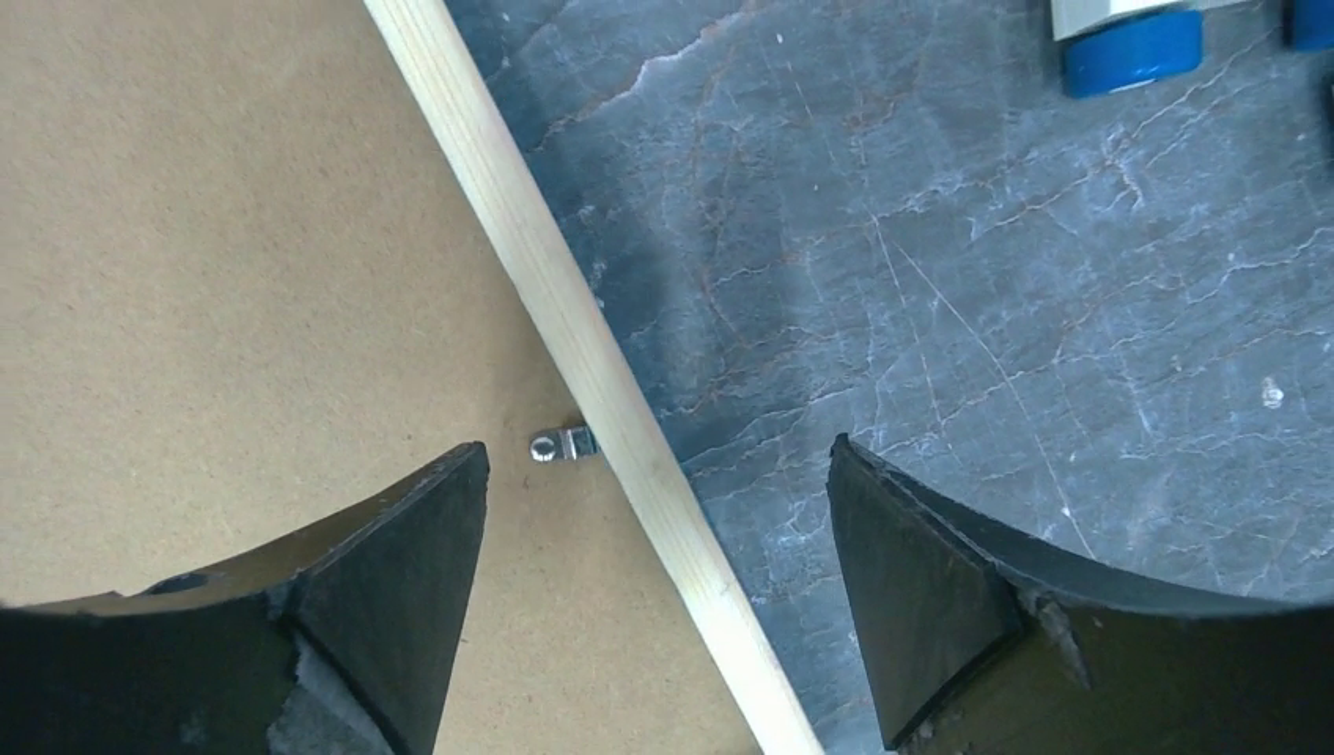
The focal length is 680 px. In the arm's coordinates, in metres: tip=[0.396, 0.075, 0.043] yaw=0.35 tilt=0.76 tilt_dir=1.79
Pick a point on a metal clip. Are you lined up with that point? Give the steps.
Metal clip: pixel (562, 444)
Going straight down, the gripper lands at: (646, 433)
Offset right in the image ≈ -0.021 m
Offset up in the image ≈ -0.002 m
Image right, in the arm's axes = (cos(yaw), sin(yaw)) = (cos(0.35), sin(0.35)) = (0.939, 0.343)
Image up, in the arm's axes = (-sin(yaw), cos(yaw)) = (-0.343, 0.939)
Move = offset right × image right + offset up × image up = -0.021 × (0.939, 0.343) + (-0.002) × (-0.343, 0.939) = (-0.019, -0.009) m
Goal = tip + move = (0.396, 0.075) + (-0.019, -0.009) = (0.377, 0.066) m
Distance to move = √((-0.019)² + (-0.009)²) = 0.021 m
Lined up (within 0.02 m)? 0.021 ≥ 0.02, so no
